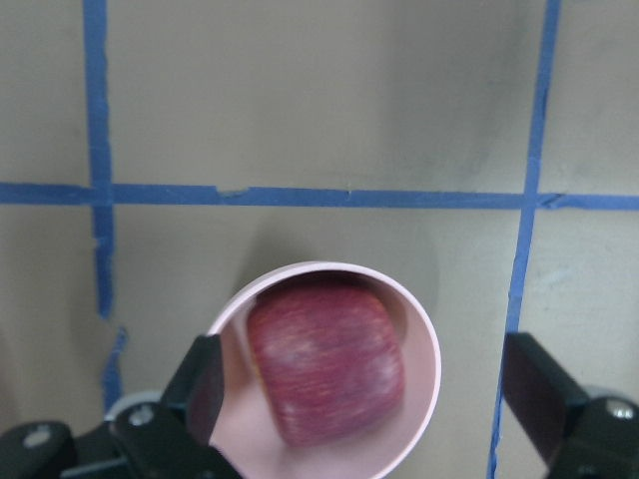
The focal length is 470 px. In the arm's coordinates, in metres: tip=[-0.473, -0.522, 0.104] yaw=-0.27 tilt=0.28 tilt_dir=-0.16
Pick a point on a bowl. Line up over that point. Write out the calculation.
Bowl: pixel (247, 438)
Spot straight below the gripper: (322, 303)
Gap right in the image ≈ -0.033 m
Gap up in the image ≈ -0.089 m
Image right, in the arm's axes = (cos(yaw), sin(yaw)) = (cos(-0.27), sin(-0.27)) = (0.964, -0.267)
Image up, in the arm's axes = (-sin(yaw), cos(yaw)) = (0.267, 0.964)
Move = gap right × image right + gap up × image up = -0.033 × (0.964, -0.267) + (-0.089) × (0.267, 0.964) = (-0.056, -0.077) m
Target = tip + move = (-0.473, -0.522) + (-0.056, -0.077) = (-0.529, -0.599) m
Length of the move = √((-0.056)² + (-0.077)²) = 0.095 m
Lined up before the move (within 0.02 m)? 0.095 ≥ 0.02, so no
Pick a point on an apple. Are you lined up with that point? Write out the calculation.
Apple: pixel (322, 339)
Spot straight below the gripper: (322, 303)
Gap right in the image ≈ -0.001 m
Gap up in the image ≈ -0.014 m
Image right, in the arm's axes = (cos(yaw), sin(yaw)) = (cos(-0.27), sin(-0.27)) = (0.964, -0.267)
Image up, in the arm's axes = (-sin(yaw), cos(yaw)) = (0.267, 0.964)
Move = gap right × image right + gap up × image up = -0.001 × (0.964, -0.267) + (-0.014) × (0.267, 0.964) = (-0.005, -0.013) m
Target = tip + move = (-0.473, -0.522) + (-0.005, -0.013) = (-0.478, -0.535) m
Length of the move = √((-0.005)² + (-0.013)²) = 0.014 m
Lined up (within 0.02 m)? 0.014 < 0.02, so yes
